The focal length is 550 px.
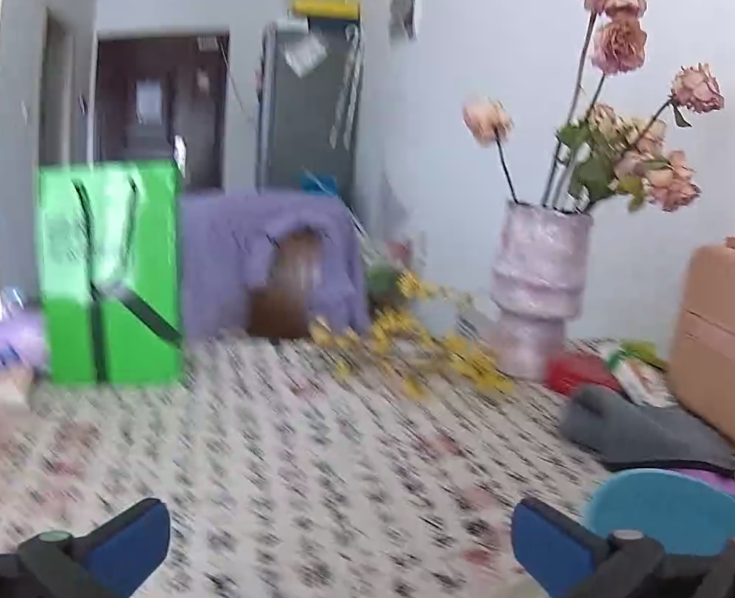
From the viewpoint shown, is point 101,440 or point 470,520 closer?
point 470,520

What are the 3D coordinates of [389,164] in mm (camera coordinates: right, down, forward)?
(107, -627, 2521)

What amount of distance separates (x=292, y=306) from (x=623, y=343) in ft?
2.405

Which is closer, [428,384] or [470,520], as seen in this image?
[470,520]

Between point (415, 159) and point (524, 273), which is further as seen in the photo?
point (415, 159)

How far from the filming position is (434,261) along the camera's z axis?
2.024 m

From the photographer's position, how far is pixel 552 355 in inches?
28.70

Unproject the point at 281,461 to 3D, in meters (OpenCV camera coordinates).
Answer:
(-0.080, 0.150, 0.491)

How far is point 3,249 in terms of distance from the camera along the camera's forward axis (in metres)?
2.429

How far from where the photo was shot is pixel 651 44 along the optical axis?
882 millimetres

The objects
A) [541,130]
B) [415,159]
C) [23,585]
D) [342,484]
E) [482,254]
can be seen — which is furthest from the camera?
[415,159]

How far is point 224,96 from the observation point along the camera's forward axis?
4.436 m

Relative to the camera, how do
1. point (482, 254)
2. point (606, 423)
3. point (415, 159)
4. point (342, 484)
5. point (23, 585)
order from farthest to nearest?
point (415, 159) > point (482, 254) > point (606, 423) > point (342, 484) > point (23, 585)

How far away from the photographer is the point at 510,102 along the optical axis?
4.816ft

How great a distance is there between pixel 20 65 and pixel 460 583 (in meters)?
3.274

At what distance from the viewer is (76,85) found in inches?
145.08

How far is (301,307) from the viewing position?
1.274 m

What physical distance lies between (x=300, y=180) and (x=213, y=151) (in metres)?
1.985

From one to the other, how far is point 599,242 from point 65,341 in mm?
1020

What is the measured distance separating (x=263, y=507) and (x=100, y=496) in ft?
0.465

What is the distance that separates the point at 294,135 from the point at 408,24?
1077 mm

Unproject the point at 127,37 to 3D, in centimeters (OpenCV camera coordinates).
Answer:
(-201.5, -232.5, 405.6)

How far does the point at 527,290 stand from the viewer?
70.2 cm
